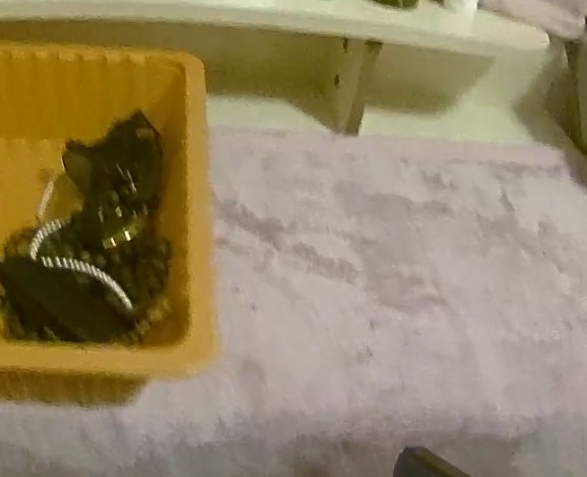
measured depth of the point at <148, 39> (mm): 517
distance from camera to the point at <23, 391> (mm): 269
Euclidean distance the point at <96, 294> to the point at <572, 39> (mm): 488
the point at <572, 39> z distance from camera (mm): 562
the point at <96, 294> depth (mm): 300
